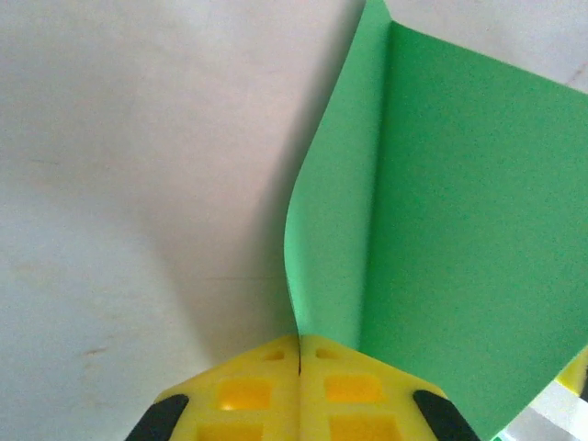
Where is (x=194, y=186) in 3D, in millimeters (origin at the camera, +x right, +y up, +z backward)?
(-21, 7, -77)

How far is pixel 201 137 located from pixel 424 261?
0.239 ft

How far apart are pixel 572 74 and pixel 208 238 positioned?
16.7 centimetres

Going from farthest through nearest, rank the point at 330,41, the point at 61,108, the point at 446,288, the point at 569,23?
the point at 569,23
the point at 446,288
the point at 330,41
the point at 61,108

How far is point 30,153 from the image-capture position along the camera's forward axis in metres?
0.061

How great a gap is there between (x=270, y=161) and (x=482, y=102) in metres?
0.059

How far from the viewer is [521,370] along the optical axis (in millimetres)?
116

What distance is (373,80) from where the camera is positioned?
95 millimetres

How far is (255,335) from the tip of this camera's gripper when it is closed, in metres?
0.013

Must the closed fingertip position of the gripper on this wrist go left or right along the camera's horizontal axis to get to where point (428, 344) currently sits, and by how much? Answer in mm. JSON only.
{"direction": "right", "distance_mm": 42}

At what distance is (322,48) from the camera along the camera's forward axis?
85 millimetres

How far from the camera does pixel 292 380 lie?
0.221 ft

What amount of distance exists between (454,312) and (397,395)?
5.8 centimetres

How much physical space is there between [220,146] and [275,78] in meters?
0.020

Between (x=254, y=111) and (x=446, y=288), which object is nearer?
(x=254, y=111)

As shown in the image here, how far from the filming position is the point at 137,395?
82mm

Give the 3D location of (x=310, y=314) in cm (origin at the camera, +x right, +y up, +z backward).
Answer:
(0.5, -2.7, -10.2)

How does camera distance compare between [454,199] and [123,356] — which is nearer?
[123,356]

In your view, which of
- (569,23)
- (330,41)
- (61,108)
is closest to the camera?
(61,108)

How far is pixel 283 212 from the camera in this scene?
9.1 cm

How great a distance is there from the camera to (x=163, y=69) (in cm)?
6.8

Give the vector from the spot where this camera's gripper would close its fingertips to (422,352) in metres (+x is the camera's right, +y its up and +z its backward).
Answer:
(0.040, -0.008, -0.023)

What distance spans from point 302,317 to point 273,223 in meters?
0.029

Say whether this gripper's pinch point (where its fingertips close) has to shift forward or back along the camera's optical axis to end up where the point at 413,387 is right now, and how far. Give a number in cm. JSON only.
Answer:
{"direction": "back", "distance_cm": 2.9}

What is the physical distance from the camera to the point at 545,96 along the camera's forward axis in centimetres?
9.2

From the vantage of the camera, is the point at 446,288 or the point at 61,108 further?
the point at 446,288

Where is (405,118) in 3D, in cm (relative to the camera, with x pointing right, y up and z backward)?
(3.1, 2.8, -9.9)
